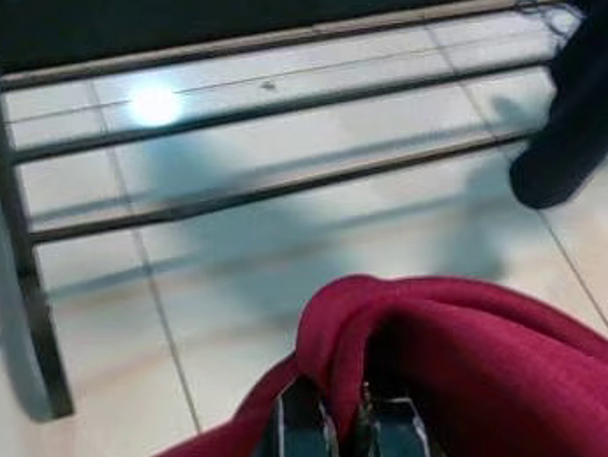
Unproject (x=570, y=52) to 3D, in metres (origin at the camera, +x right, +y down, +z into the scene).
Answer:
(0.289, -0.191, 0.798)

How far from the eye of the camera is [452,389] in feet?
0.306

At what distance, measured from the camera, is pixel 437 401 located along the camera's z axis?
0.311 ft

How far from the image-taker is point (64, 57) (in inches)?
38.92

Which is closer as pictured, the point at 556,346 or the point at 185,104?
the point at 556,346

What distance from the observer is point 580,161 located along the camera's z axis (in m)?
0.706

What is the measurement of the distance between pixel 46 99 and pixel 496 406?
96.4 centimetres

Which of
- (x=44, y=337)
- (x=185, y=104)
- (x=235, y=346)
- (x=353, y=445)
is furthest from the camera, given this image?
(x=185, y=104)

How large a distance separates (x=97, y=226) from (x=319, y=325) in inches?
26.88

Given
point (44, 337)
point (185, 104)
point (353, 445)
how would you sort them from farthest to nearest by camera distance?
1. point (185, 104)
2. point (44, 337)
3. point (353, 445)

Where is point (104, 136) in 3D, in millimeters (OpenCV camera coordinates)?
(-238, -109, 856)

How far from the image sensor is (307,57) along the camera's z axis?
3.561 ft

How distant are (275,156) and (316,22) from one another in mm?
267

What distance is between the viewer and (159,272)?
848mm

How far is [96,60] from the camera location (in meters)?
1.001

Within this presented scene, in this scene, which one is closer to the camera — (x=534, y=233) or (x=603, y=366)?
(x=603, y=366)

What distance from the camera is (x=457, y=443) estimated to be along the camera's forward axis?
93 millimetres

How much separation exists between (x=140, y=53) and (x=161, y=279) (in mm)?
360

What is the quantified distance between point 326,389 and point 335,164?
0.904 meters

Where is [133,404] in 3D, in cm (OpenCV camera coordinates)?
(-18.6, 19.1, 75.3)

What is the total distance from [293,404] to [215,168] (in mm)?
873

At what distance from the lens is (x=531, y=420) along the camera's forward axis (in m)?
0.086

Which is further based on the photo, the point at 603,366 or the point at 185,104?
the point at 185,104
